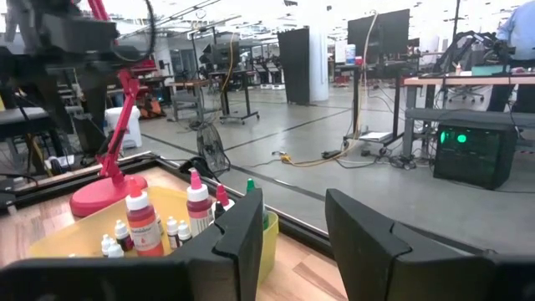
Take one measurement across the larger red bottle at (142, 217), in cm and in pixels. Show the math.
True size ≈ 3.4 cm
Edges: (128, 221), (154, 215)
Apparent size = √((154 − 128)² + (221 − 215)²) = 27 px
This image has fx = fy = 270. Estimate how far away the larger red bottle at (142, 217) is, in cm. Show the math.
Distance = focal length × true size / apparent size = 270 × 3.4 / 27 = 34.0 cm
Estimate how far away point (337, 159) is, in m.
3.040
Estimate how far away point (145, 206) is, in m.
0.359
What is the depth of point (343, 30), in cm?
484.3
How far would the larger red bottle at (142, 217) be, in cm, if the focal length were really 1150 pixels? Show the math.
Distance = focal length × true size / apparent size = 1150 × 3.4 / 27 = 144.8 cm
